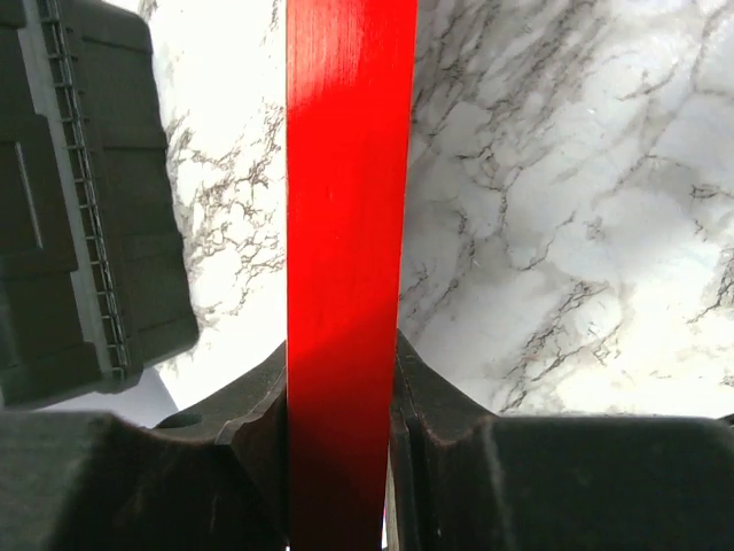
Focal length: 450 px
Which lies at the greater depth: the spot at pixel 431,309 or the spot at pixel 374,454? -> The spot at pixel 431,309.
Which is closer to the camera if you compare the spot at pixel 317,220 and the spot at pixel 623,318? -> The spot at pixel 317,220.
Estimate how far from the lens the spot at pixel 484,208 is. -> About 33.4 centimetres.
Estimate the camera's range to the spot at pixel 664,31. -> About 25.7 centimetres.
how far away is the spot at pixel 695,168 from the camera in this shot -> About 26.3 centimetres.
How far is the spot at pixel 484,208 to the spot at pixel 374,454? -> About 27.3 centimetres.
